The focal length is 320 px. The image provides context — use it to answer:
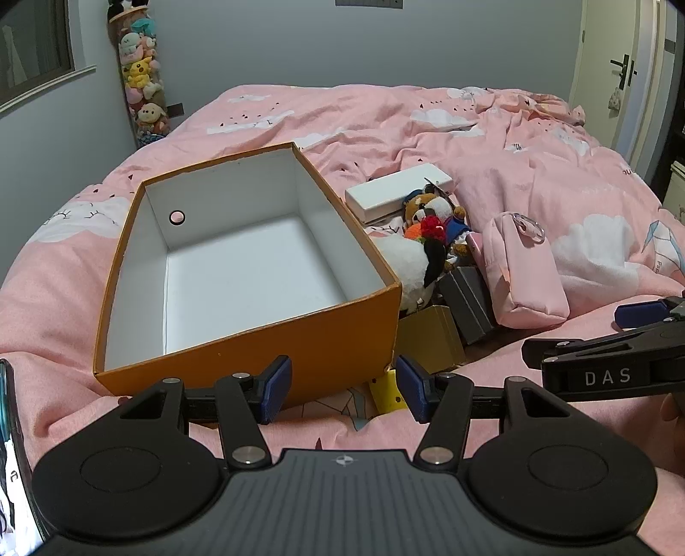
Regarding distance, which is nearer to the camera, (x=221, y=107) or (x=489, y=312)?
(x=489, y=312)

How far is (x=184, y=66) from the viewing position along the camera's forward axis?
1568 mm

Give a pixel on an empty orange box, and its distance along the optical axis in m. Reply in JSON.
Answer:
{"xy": [351, 338], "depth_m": 0.225}

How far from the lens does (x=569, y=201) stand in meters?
0.307

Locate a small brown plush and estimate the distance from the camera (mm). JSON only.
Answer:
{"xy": [433, 210], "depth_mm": 386}

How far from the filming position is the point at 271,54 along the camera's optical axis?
1626mm

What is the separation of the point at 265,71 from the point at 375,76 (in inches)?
28.81

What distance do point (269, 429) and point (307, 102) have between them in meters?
0.814

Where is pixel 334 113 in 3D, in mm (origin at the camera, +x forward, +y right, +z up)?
(700, -23, 424)

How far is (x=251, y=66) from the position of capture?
166.7 cm

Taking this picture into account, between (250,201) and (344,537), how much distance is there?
458mm

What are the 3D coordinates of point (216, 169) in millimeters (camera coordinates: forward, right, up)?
(388, -172, 160)

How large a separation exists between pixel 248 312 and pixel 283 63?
201.1 centimetres

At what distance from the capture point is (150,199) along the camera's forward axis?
1.217 feet

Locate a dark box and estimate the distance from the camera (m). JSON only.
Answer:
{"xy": [469, 300], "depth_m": 0.306}

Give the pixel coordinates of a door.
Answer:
[621,73]

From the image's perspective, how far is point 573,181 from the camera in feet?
1.089

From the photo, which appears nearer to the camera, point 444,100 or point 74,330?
point 74,330

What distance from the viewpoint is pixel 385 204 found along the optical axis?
43.2cm

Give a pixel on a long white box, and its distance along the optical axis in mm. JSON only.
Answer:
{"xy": [398, 193], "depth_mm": 440}

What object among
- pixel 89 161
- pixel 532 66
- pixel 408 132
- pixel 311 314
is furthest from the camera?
pixel 532 66

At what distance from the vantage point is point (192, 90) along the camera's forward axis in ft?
5.625

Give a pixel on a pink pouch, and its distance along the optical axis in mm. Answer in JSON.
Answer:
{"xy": [522, 274], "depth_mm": 267}
